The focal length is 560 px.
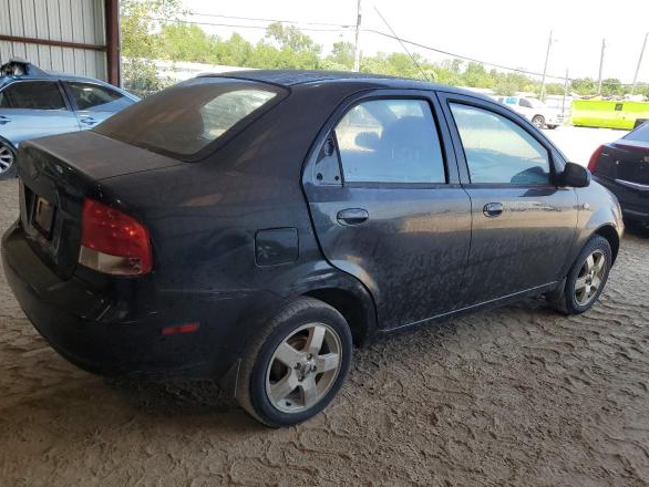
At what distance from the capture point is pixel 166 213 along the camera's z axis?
82.1 inches

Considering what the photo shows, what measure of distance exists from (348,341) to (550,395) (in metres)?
1.25

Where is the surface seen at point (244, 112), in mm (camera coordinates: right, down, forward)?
(-368, -601, 2547)

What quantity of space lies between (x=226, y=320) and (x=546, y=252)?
2331 mm

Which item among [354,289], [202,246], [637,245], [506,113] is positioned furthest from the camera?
[637,245]

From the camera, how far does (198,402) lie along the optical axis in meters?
2.80

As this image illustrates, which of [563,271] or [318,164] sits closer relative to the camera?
[318,164]

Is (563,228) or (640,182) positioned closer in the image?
(563,228)

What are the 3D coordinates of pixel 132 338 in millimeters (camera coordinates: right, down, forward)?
(-729, 359, 2103)

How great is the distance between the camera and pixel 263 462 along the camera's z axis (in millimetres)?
2404

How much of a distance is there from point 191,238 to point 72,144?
0.98 meters

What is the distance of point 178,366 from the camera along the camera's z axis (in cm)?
225

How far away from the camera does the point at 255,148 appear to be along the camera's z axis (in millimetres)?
2352

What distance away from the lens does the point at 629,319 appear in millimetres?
4235

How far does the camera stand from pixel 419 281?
2940 mm

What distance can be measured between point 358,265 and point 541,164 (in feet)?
5.60

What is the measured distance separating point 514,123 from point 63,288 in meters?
2.74

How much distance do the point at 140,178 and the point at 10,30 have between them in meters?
10.4

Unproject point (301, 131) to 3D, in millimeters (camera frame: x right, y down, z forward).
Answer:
(-101, -501, 2478)

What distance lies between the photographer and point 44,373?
2947 mm

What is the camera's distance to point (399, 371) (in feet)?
10.6

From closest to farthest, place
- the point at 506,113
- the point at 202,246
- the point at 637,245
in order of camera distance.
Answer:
the point at 202,246 < the point at 506,113 < the point at 637,245
